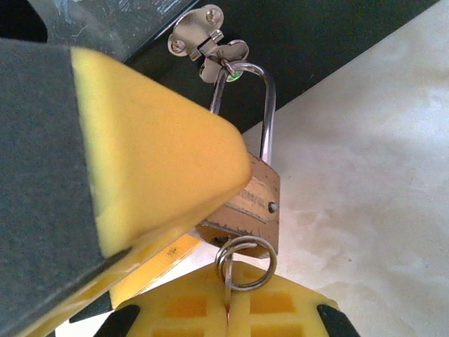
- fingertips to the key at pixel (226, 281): 1.0 inches
